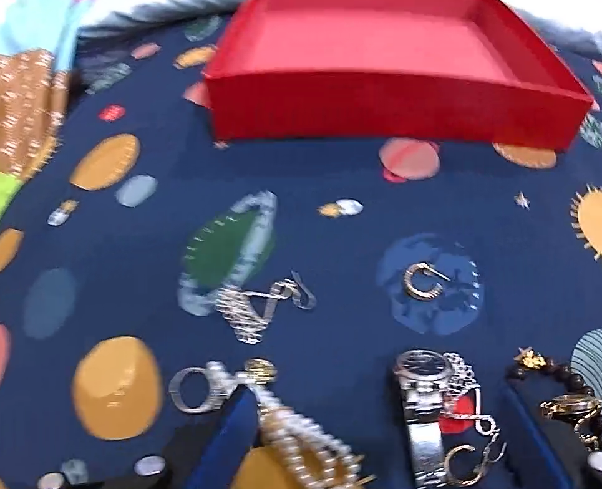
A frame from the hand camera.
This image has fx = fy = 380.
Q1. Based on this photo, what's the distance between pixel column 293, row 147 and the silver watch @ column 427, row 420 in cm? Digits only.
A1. 16.8

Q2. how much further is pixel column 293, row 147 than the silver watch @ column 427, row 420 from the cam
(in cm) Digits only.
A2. 10.6

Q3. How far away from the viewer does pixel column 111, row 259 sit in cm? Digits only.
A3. 19.0

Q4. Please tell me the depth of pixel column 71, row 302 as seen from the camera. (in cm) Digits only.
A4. 17.7

